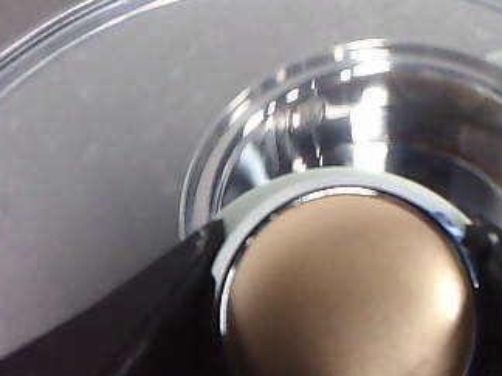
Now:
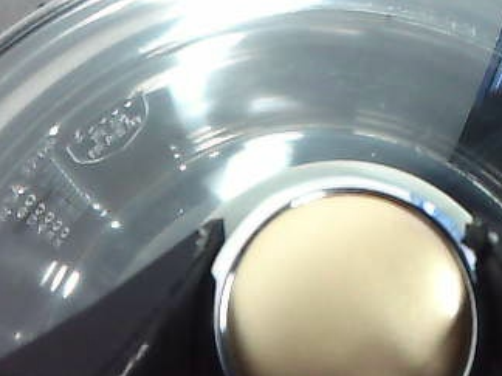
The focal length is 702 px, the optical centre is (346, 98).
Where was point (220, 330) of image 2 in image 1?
moved
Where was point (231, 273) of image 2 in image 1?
moved
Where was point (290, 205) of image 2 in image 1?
moved
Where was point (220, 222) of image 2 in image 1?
on the gripper
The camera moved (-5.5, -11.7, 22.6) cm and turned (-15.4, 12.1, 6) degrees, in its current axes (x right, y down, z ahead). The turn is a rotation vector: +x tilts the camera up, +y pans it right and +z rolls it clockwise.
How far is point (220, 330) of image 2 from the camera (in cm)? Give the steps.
Same point in image 1: it moved, so can't triangulate
Estimated depth ≈ 10.5 cm
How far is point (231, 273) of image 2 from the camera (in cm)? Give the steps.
Same point in image 1: it moved, so can't triangulate
Estimated depth ≈ 10.8 cm
